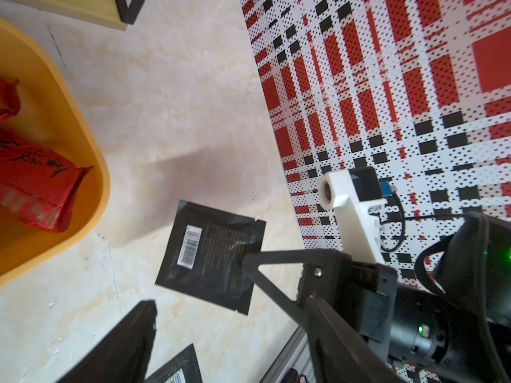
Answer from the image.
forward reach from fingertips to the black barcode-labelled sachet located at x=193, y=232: 4.0 in
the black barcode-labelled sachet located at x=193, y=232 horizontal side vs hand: left
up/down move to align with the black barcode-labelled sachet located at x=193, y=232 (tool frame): down by 1.5 in
